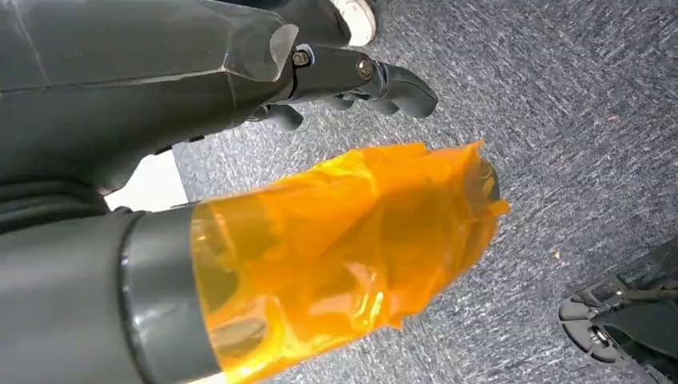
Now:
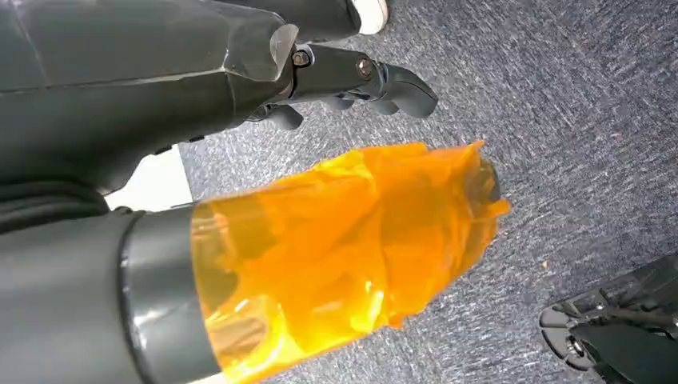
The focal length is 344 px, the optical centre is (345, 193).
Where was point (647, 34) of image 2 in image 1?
[632, 17]
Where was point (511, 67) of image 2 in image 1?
[501, 63]
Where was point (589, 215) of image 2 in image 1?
[597, 201]
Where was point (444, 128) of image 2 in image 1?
[441, 129]
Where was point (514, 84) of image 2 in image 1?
[506, 79]
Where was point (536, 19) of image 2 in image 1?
[521, 14]
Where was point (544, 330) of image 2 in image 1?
[564, 323]
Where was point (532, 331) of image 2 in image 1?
[553, 326]
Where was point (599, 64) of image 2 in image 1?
[588, 50]
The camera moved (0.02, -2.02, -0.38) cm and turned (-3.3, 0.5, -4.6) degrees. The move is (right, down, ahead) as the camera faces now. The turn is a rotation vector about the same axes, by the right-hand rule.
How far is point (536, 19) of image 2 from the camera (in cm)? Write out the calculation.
Match in image 1: (521, 14)
Lens distortion: small
With the camera's turn undone = (521, 14) rotated by (3.3, -0.5, 4.6) degrees = (538, 4)
Disparity in y = 4 - 19 = -15 px
Pixels from centre = 4 - 193 = -189 px
Depth = (focal length * move down - pixels from centre * move ahead) / disparity = (344 * (-2.02) - (-189) * (-0.38)) / (-15) = (-694.88 - 71.82) / (-15) = -766.7 / (-15) = 51.1 cm
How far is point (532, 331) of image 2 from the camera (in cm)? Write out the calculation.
Match in image 1: (553, 326)
Lens distortion: small
With the camera's turn undone = (553, 326) rotated by (3.3, -0.5, 4.6) degrees = (534, 319)
Disparity in y = 319 - 331 = -12 px
Pixels from centre = 319 - 193 = 126 px
Depth = (focal length * move down - pixels from centre * move ahead) / disparity = (344 * (-2.02) - 126 * (-0.38)) / (-12) = (-694.88 - (-47.88)) / (-12) = -647 / (-12) = 53.9 cm
